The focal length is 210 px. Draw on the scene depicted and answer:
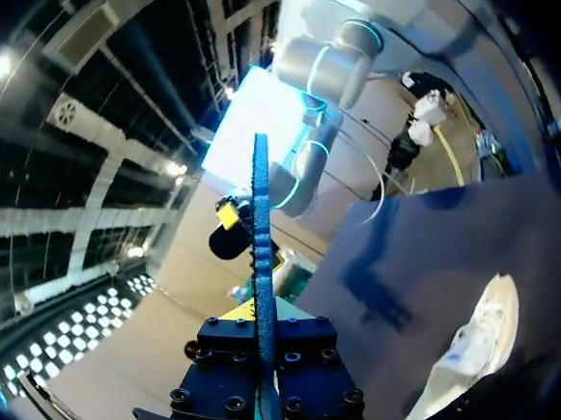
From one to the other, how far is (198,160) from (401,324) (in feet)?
23.37

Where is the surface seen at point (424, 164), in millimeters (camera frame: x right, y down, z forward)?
(1502, -487, 1704)

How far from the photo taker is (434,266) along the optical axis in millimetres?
379

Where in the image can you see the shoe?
(472, 346)

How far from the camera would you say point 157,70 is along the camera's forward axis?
126.87 inches

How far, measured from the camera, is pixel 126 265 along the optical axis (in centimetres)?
546.0

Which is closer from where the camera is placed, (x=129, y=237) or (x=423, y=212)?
(x=423, y=212)

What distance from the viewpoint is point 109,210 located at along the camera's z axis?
13.153 ft

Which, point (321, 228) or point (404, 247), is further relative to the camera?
point (321, 228)

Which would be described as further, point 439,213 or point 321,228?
point 321,228

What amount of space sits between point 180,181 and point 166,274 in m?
4.90

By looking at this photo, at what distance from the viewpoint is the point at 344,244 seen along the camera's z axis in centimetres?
90.9

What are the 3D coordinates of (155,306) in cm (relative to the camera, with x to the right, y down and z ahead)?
(-164.6, 127.7, 212.6)

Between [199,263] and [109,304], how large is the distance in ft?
16.78

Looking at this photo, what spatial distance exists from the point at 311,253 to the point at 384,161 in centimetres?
145.0

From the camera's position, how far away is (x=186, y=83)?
429.5 centimetres

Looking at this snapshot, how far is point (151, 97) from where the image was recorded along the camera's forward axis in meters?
3.56

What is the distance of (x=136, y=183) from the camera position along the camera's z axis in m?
4.67
